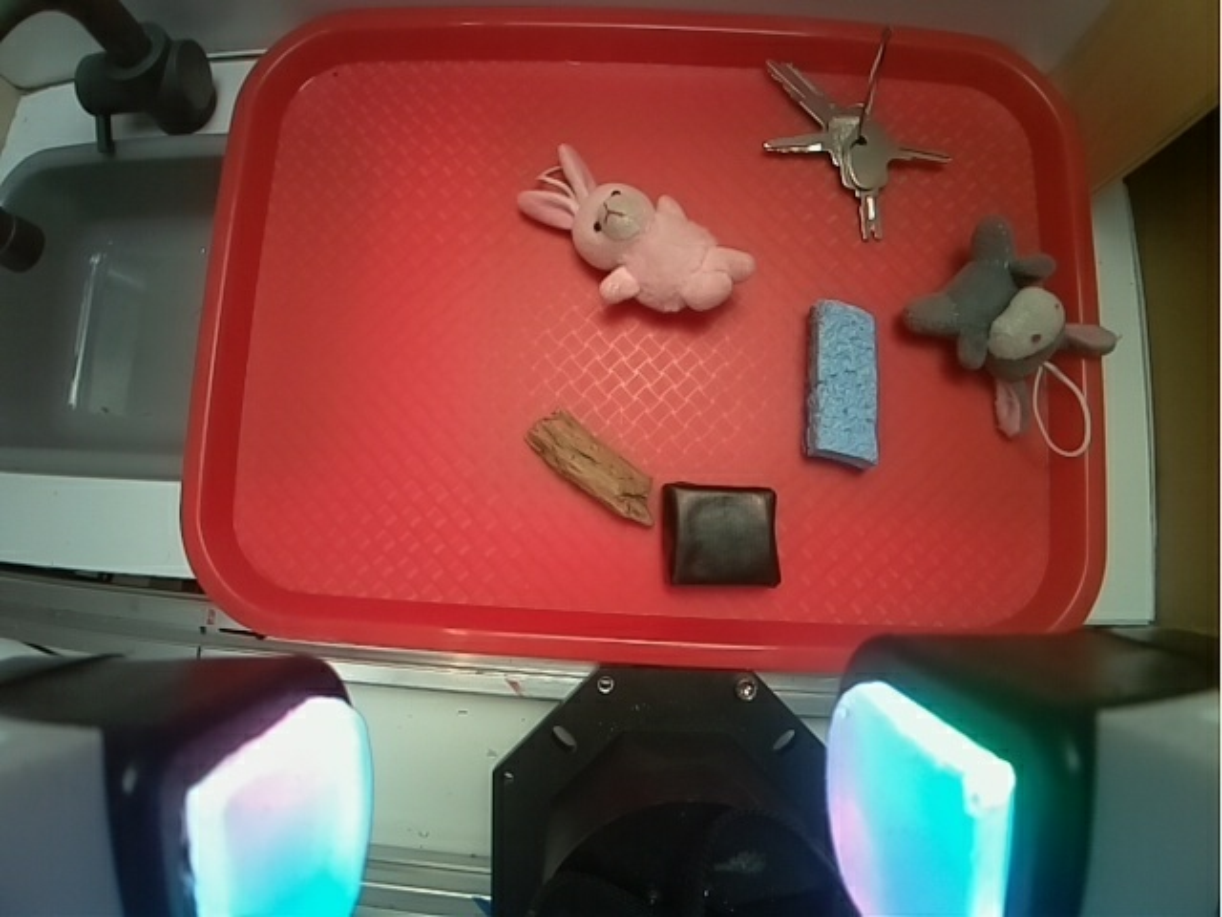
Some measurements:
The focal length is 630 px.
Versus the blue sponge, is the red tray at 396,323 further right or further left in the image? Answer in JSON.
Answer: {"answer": "left"}
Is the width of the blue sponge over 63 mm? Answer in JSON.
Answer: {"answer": false}
